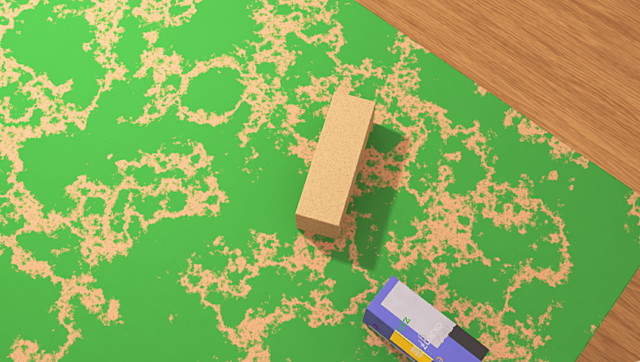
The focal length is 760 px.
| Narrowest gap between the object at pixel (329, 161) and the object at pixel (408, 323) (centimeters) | 7.8 centimeters |
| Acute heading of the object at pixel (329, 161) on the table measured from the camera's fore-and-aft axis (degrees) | 17° |
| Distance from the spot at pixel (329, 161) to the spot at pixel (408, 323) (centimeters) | 19.6 centimeters |
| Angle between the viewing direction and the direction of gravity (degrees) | 20° |
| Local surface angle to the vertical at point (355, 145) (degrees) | 90° |
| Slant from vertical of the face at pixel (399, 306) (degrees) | 90° |
